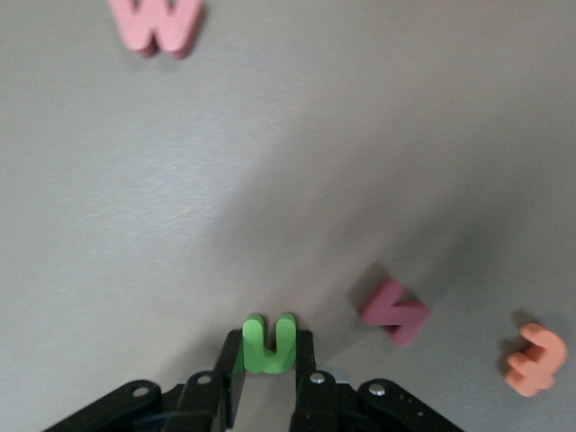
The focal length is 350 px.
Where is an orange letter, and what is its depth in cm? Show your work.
Pixel: (530, 359)
Opposite edges: (518, 393), (549, 331)
Size in the image = sqrt((549 - 518)^2 + (393 - 331)^2) = 69 px
True size: about 3.1 cm
Depth = focal length * true size / size in the image = 350 * 3.1 / 69 = 15.7 cm
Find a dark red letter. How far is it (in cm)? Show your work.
Pixel: (395, 311)
Opposite edges: (371, 294), (418, 331)
Size in the image = sqrt((418 - 371)^2 + (331 - 294)^2) = 60 px
True size: about 2.6 cm
Depth = focal length * true size / size in the image = 350 * 2.6 / 60 = 15.2 cm
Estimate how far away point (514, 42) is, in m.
0.15
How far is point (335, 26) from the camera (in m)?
0.15
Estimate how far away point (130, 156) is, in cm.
15.1
